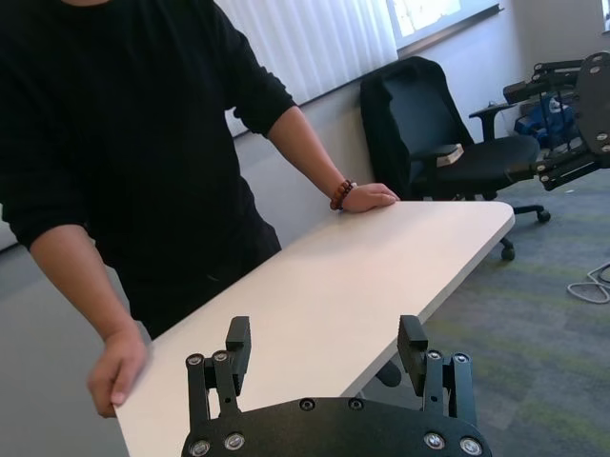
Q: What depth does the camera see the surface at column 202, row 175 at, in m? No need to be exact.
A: It's roughly 0.73m from the lens.
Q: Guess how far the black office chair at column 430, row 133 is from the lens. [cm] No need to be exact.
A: Looks like 195cm.
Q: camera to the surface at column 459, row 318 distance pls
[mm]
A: Close to 1534mm.
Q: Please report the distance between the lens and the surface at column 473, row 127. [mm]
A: Close to 2612mm.
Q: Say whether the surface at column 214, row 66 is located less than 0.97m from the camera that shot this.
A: Yes
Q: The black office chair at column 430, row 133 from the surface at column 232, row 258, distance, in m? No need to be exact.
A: Roughly 1.50m in a straight line.
